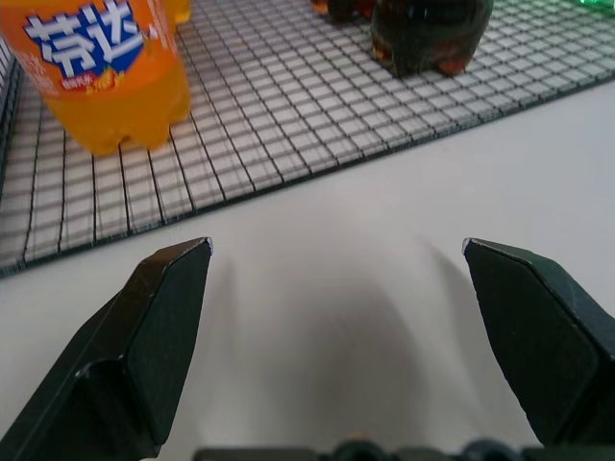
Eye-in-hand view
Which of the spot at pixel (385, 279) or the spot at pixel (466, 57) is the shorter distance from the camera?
spot at pixel (385, 279)
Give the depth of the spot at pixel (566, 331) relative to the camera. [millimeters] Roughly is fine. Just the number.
64
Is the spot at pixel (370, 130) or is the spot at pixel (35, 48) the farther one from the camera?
spot at pixel (370, 130)
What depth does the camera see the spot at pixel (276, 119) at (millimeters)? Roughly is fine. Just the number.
195
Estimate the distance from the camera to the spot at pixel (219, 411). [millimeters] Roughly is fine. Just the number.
103
